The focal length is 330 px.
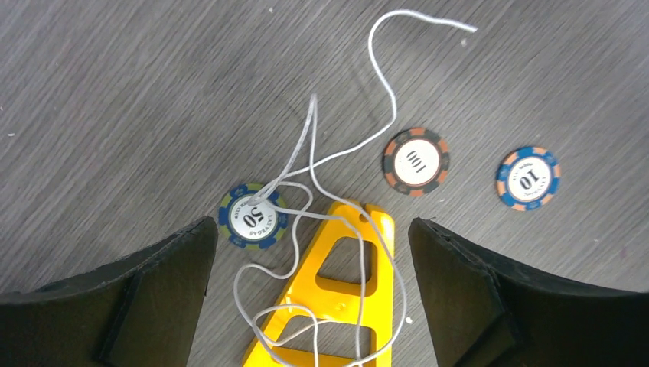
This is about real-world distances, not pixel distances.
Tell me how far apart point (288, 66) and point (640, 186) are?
235 millimetres

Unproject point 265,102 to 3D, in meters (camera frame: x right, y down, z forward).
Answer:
(-0.033, -0.045, 0.183)

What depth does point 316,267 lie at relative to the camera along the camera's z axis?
0.187m

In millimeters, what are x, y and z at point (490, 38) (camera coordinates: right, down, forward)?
(94, -83, 187)

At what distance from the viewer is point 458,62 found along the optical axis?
0.188 meters

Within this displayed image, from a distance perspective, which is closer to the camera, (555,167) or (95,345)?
(95,345)

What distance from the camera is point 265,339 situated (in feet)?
0.623

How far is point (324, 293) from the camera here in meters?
0.191

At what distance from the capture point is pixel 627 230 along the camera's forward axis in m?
0.217

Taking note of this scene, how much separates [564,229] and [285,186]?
182 millimetres

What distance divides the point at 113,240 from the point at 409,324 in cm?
19.0

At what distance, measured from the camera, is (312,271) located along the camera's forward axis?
0.615 ft

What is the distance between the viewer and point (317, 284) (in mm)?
192

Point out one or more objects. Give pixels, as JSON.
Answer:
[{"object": "thin white cable", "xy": [370, 47]}]

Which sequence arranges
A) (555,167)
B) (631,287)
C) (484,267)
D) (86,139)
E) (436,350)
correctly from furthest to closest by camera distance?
(631,287)
(555,167)
(86,139)
(436,350)
(484,267)

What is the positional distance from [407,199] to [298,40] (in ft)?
0.362

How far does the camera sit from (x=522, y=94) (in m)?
0.194

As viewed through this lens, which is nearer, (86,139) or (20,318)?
(20,318)
